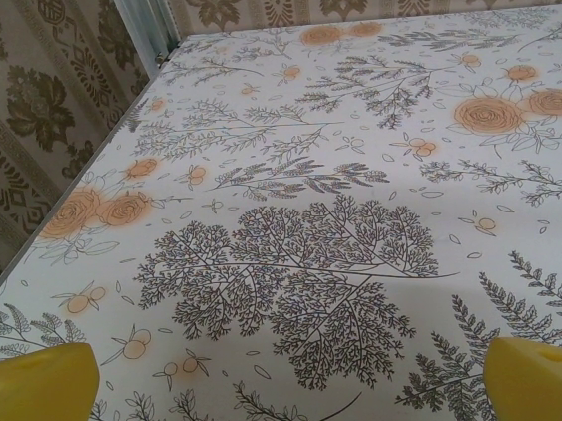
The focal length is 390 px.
How far back from the lens is the spot at pixel (467, 29)? Use meters. Round it. Answer in JSON.
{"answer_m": 0.33}
From the viewpoint of this shot, is the spot at pixel (16, 412) under 0.16 metres away? Answer in JSON.
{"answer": true}
Determine whether the spot at pixel (26, 133) is located at a distance greater than 0.77 metres from the camera. Answer in JSON.
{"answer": false}
For this photo, is the spot at pixel (182, 38) or the spot at pixel (515, 382) closer to the camera? Answer in JSON.
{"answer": "spot at pixel (515, 382)"}
